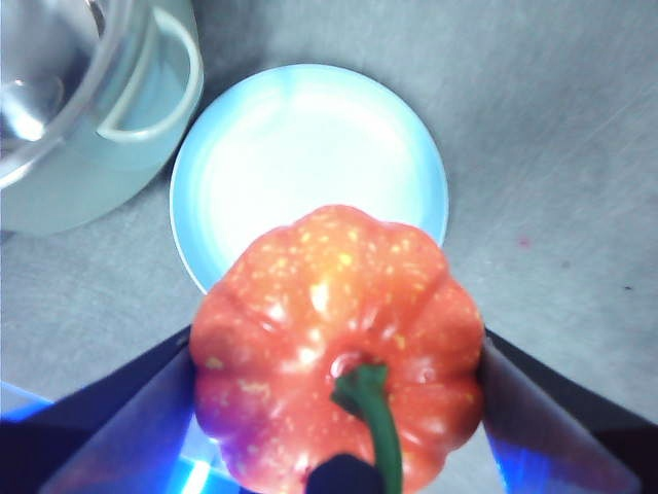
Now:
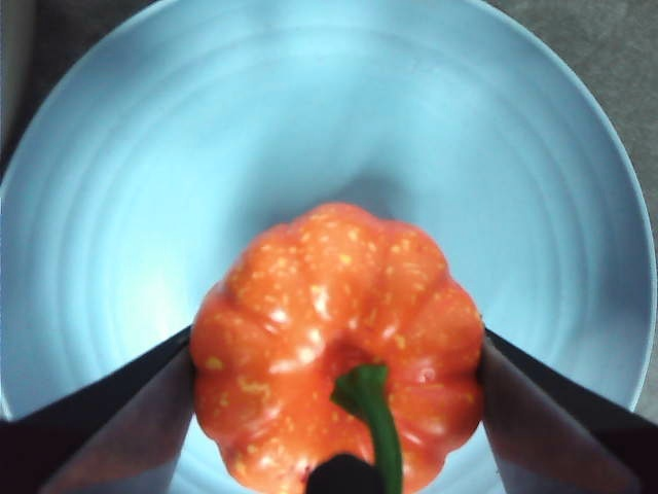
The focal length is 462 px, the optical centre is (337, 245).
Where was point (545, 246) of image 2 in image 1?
[407, 184]
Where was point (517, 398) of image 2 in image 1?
on the gripper
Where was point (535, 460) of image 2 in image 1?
on the gripper
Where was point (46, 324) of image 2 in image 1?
[188, 210]
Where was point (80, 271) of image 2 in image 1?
[203, 189]
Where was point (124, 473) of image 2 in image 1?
on the gripper
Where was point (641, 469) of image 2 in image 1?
on the gripper
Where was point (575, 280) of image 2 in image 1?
[420, 199]
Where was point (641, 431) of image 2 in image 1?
on the gripper
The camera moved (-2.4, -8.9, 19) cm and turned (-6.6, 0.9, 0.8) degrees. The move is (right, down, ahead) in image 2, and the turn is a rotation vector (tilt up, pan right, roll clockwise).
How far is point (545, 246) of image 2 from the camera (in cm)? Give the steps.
Match in image 1: (407, 184)
Lens distortion: small
Corrected for the turn = (407, 184) rotated by (6.6, -0.9, -0.8) degrees = (400, 128)
Disparity in x = 400 - 545 = -145 px
Pixels from centre = 400 - 337 = 63 px
Depth = (focal length · move right - pixels from centre · move ahead) / disparity = (462 · (-2.4) - 63 · 19) / (-145) = (-1108.8 - 1197) / (-145) = -2305.8 / (-145) = 15.9 cm
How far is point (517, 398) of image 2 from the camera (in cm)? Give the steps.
Match in image 1: it moves with the camera, so can't triangulate
Depth ≈ 10.1 cm
